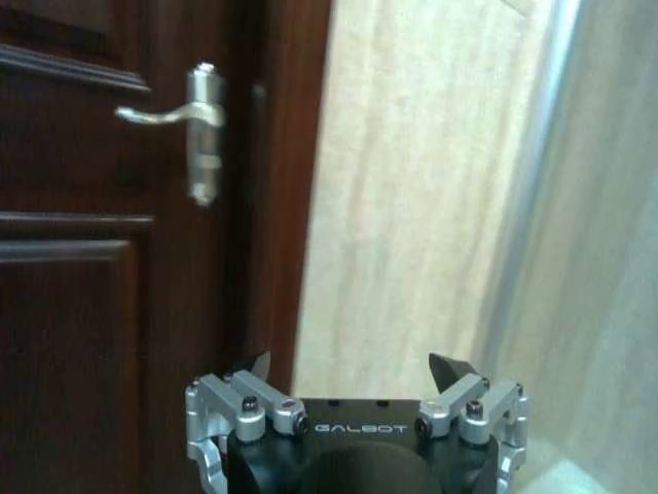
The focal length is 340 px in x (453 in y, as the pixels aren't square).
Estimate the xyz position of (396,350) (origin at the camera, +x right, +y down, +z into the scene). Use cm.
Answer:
(13.1, 15.8, 70.9)

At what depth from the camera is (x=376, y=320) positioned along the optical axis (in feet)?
2.183

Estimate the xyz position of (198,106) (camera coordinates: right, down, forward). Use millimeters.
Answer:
(-203, -161, 502)

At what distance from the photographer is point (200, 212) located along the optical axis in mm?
549

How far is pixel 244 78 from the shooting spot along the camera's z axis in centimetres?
51.9

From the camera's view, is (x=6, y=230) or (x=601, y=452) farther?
(x=601, y=452)

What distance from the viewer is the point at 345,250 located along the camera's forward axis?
0.594 m

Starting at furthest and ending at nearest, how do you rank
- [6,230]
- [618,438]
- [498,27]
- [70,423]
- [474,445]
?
[618,438], [498,27], [70,423], [6,230], [474,445]

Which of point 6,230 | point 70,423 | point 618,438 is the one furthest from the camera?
point 618,438

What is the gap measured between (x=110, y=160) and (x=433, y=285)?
600 millimetres

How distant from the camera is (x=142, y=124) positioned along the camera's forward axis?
482 millimetres

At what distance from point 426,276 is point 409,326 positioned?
0.287 ft

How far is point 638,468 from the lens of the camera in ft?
3.999

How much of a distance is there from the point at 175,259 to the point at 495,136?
0.641 metres

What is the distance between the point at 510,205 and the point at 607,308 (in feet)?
2.801

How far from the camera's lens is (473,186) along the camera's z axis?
2.306 feet

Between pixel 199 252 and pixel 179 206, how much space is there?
66 millimetres

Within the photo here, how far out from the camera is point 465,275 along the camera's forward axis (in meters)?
0.755

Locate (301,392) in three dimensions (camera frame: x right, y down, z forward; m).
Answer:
(-0.060, 0.197, 0.621)

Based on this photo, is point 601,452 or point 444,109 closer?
point 444,109

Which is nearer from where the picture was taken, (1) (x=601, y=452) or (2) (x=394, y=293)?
(2) (x=394, y=293)

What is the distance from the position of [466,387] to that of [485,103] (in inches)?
24.52

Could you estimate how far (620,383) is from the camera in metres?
1.257
